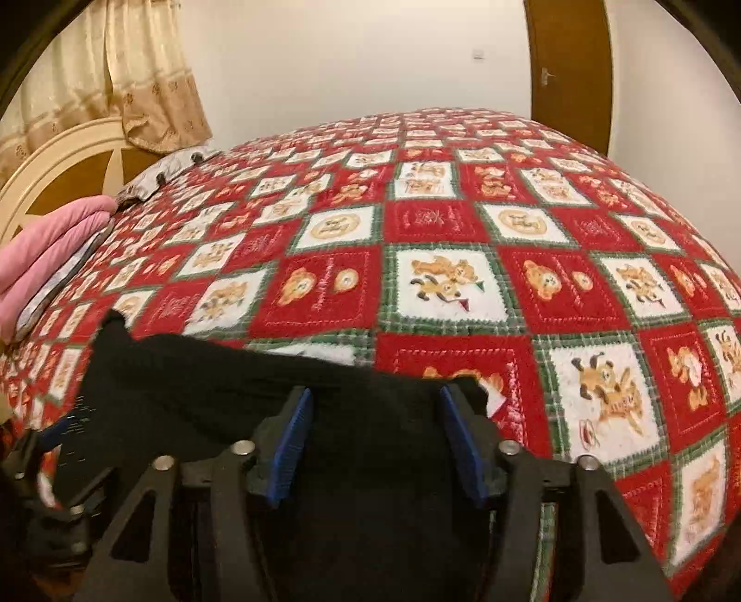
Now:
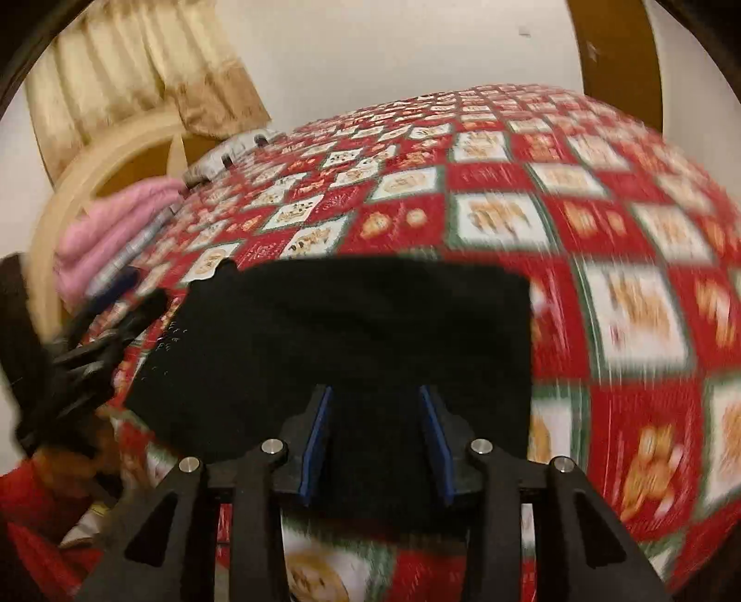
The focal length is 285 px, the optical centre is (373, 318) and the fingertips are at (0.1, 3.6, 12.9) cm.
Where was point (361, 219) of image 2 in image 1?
[283, 277]
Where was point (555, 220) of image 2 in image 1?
[513, 281]
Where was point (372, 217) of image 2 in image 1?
[295, 275]
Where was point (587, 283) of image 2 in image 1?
[554, 372]
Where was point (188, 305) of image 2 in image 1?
[96, 380]
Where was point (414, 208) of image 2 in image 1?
[345, 267]
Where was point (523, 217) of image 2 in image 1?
[475, 279]
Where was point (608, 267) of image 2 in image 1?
[577, 348]
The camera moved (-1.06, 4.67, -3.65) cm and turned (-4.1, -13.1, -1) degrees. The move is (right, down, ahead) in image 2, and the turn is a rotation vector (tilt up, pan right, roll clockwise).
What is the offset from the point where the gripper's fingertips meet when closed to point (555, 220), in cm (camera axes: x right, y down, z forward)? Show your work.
In image 1: (513, 281)
Lens distortion: too large to triangulate
Depth ≈ 19.6 cm
Right of the camera ≈ 15.5 cm
Down from the camera ≈ -8.4 cm
From the fingertips = (right, down, depth) - fingertips = (15.5, -8.4, 19.6) - (0.1, 3.6, 12.9) = (15.4, -12.0, 6.7) cm
Between the fingers? no
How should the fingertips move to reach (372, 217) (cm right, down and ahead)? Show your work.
In image 1: (295, 275)
Lens distortion: too large to triangulate
Depth ≈ 27.4 cm
Right of the camera ≈ -0.2 cm
Down from the camera ≈ -10.1 cm
From the fingertips = (right, down, depth) - fingertips = (-0.2, -10.1, 27.4) - (0.1, 3.6, 12.9) = (-0.3, -13.7, 14.5) cm
Between the fingers? no
